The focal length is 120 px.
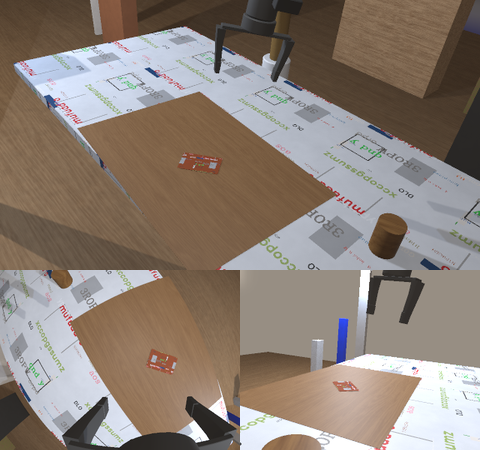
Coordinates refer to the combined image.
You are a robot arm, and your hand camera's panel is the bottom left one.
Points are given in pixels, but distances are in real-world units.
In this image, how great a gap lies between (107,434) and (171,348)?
33.9 centimetres

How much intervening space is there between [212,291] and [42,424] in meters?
2.815

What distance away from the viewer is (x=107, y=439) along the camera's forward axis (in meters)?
0.358

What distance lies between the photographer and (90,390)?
1.130ft

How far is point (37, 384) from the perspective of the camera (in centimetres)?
34.0

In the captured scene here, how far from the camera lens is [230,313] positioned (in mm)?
1176

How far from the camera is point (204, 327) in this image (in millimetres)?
1187

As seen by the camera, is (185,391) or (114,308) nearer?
(114,308)

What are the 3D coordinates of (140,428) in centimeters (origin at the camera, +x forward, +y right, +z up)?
(35.7, 5.9, -22.0)

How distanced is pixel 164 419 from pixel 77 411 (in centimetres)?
28.0

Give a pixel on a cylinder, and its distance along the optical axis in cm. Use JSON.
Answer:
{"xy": [62, 276], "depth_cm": 26.0}

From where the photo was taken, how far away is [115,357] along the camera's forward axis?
33.8cm

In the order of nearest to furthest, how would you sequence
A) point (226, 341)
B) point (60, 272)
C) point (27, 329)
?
point (60, 272) → point (27, 329) → point (226, 341)

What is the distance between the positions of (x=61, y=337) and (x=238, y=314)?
2202mm

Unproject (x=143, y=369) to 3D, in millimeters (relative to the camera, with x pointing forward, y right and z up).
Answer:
(342, 65, -26)

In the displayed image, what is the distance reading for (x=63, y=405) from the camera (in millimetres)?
347

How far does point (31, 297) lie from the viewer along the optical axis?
318mm

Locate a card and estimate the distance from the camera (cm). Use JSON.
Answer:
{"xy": [161, 361], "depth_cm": 34.1}

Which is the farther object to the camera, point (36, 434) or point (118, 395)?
point (36, 434)
